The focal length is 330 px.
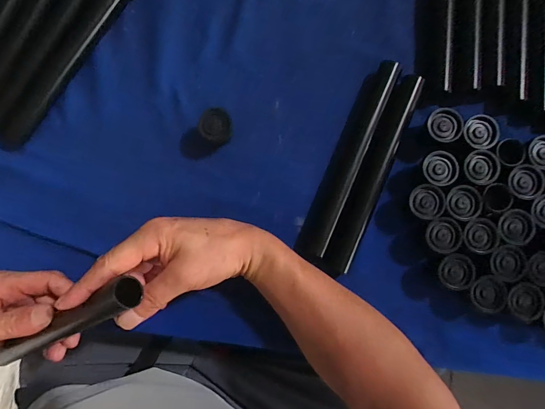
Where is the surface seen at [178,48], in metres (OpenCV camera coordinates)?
(-0.108, -0.179, 0.379)

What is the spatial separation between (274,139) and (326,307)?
189 mm

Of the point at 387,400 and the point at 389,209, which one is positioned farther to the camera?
the point at 389,209

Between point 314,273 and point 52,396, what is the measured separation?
35.8cm

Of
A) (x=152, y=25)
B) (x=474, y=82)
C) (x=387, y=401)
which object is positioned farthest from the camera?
(x=152, y=25)

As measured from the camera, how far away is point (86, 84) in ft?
1.224

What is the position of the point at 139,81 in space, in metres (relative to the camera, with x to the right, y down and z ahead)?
(-0.152, -0.140, 0.377)

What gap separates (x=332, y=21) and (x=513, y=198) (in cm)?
27.0

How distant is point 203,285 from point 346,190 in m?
0.172

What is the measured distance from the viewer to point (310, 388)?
16.55 inches

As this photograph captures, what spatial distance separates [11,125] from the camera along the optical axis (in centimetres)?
36.3

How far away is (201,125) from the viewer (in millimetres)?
347

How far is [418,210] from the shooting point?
13.01 inches

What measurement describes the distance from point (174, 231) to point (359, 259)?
0.224 m

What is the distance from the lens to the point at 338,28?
1.254 feet

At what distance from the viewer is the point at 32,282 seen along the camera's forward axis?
0.291 m

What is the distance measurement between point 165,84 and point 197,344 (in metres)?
0.334

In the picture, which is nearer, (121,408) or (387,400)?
(387,400)

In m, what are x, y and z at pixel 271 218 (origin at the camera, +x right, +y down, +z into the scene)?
(-0.002, 0.015, 0.369)

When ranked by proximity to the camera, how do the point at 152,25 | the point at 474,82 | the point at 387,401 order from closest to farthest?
the point at 387,401
the point at 474,82
the point at 152,25

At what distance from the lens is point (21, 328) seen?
26.9 centimetres

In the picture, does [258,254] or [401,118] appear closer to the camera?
[258,254]

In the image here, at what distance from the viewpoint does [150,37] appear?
14.86 inches
